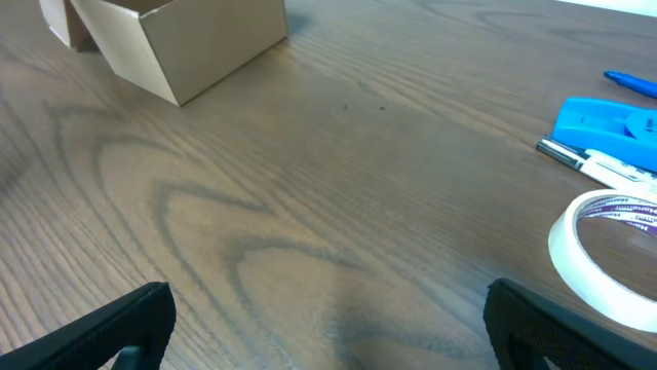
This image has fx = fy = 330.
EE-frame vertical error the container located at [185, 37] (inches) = 2.6 up
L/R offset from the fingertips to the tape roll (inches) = 7.6 to the right
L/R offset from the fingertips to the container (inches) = 5.6 to the left
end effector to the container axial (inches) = 11.4
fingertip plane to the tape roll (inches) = 4.5
